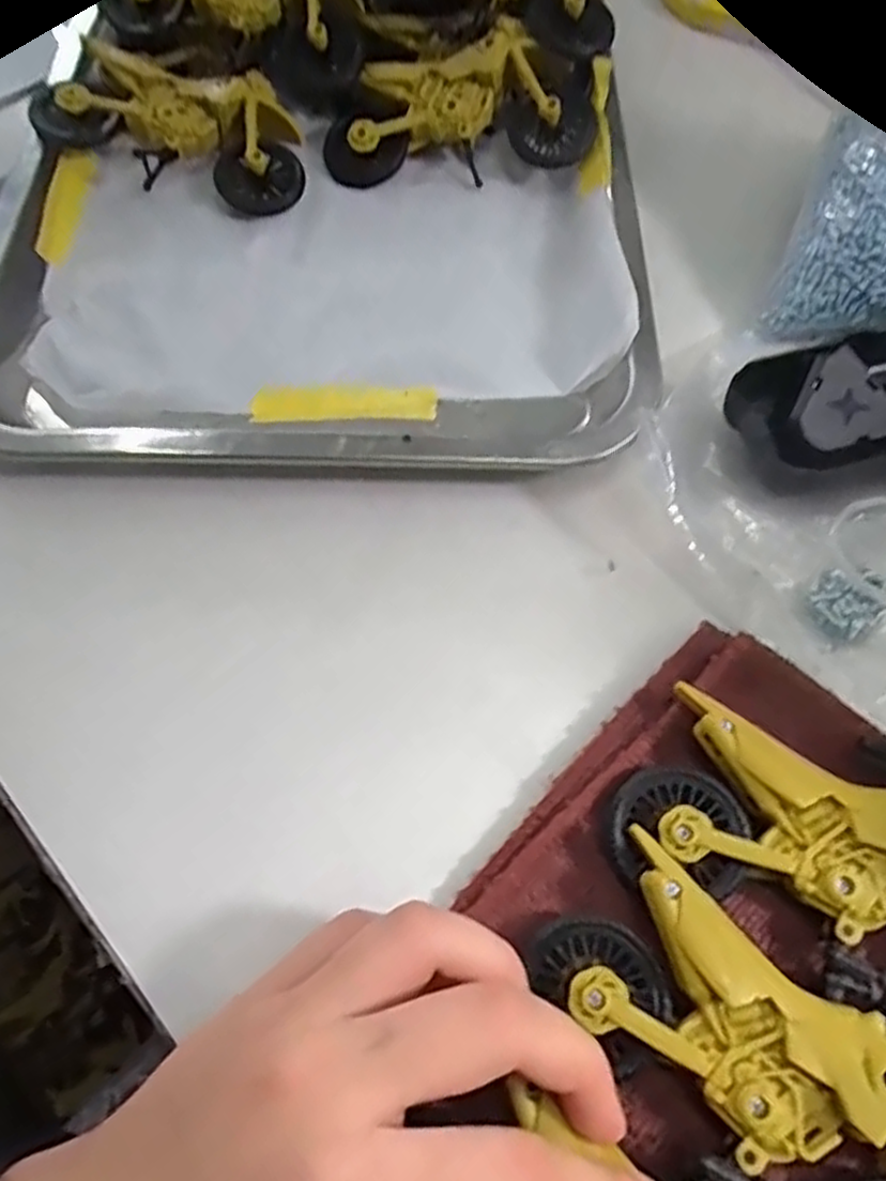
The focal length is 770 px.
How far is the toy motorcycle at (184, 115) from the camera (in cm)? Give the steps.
Endpoints: (48, 90), (303, 186)
Actual size ≈ 12.5 cm
Size in the image = √((303 − 48)² + (186 − 90)²) = 272 px
Depth = focal length × actual size / size in the image = 770 × 12.5 / 272 = 35.4 cm
